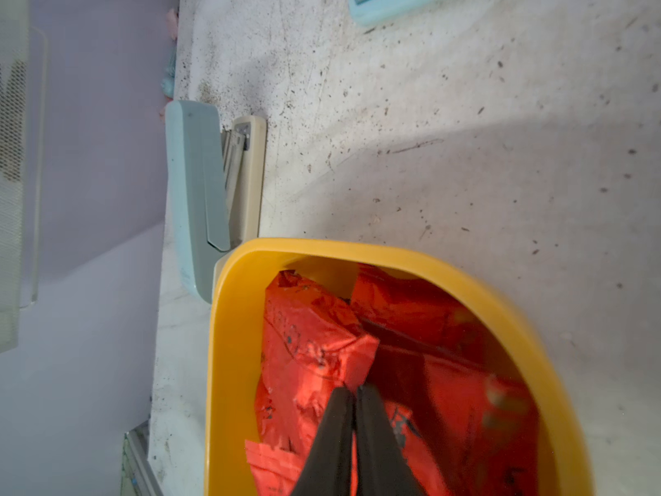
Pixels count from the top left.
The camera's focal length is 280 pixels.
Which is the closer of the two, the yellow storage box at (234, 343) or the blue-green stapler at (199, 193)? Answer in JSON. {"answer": "yellow storage box"}
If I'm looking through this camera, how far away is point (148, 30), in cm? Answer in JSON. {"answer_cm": 43.7}
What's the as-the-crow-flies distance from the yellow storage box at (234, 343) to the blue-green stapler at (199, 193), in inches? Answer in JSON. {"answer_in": 4.3}
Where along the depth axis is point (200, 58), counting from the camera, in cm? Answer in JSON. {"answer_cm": 33.7}
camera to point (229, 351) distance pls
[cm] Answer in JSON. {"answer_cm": 16.2}
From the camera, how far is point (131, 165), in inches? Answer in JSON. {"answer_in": 17.9}
